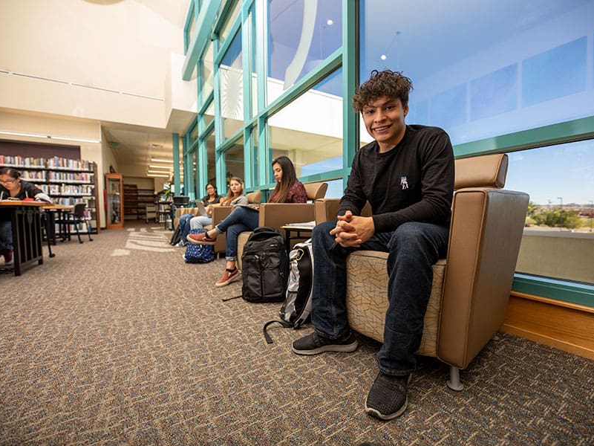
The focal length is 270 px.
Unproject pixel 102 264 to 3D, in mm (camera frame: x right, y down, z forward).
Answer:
(-2305, 499, 3236)

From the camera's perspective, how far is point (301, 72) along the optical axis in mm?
3185

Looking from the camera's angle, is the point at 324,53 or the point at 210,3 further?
the point at 210,3

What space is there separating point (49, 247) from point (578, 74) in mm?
5375

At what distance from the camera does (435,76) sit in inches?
71.8

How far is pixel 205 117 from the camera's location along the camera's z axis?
7.22m

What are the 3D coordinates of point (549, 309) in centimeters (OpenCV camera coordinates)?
(116, 40, 120)

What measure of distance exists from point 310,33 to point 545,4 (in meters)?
2.30

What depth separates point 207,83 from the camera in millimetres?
6926

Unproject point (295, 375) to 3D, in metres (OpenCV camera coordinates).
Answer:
(-0.01, 0.60, 1.04)

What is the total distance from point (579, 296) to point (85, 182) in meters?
9.82

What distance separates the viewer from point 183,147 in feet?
32.5

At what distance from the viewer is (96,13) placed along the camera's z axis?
787cm

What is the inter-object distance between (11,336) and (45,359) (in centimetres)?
43

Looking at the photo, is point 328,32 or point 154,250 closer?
point 328,32

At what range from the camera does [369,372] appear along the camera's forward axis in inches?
41.5

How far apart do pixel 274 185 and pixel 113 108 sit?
6.92 meters

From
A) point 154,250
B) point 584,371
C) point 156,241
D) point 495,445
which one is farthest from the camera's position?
point 156,241

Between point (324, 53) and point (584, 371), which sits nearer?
point (584, 371)

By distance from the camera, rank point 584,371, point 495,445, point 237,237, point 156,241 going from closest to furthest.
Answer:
point 495,445 < point 584,371 < point 237,237 < point 156,241

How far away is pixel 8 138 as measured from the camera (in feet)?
23.1

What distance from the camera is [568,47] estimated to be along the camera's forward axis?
122 centimetres

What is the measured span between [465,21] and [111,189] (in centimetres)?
1042
